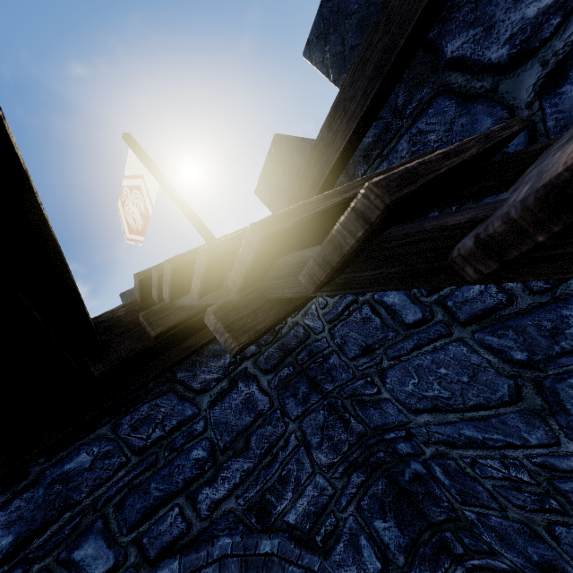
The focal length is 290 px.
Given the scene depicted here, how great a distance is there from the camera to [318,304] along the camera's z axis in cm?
333

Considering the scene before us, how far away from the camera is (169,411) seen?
10.7ft

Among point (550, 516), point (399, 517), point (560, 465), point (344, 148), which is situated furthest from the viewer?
point (399, 517)

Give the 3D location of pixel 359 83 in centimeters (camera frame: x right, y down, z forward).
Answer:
(43, -118, 167)

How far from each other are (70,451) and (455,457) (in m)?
3.82

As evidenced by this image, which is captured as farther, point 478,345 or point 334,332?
point 334,332

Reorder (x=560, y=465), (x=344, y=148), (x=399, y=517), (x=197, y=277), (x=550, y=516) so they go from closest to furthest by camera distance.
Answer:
(x=197, y=277)
(x=344, y=148)
(x=560, y=465)
(x=550, y=516)
(x=399, y=517)

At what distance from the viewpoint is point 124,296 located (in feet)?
18.0

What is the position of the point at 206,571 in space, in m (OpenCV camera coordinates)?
(-0.74, 2.62, 2.63)

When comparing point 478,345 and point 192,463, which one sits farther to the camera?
point 192,463

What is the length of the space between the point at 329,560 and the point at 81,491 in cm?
263

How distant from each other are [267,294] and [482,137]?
35.6 inches

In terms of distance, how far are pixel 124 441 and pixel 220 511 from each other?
4.06 feet

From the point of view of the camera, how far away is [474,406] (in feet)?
8.14

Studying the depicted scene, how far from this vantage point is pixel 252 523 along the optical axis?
3014mm

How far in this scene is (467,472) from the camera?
2.88 meters

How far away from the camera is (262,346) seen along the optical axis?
4.05m

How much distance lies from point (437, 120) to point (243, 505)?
3.87 m

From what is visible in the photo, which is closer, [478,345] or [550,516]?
[478,345]

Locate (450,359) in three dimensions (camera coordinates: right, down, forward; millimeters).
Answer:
(1400, 622, 2441)

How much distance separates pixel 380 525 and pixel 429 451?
1.19 m

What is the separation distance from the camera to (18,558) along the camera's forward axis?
2.35 metres

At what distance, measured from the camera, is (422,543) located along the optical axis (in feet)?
11.4
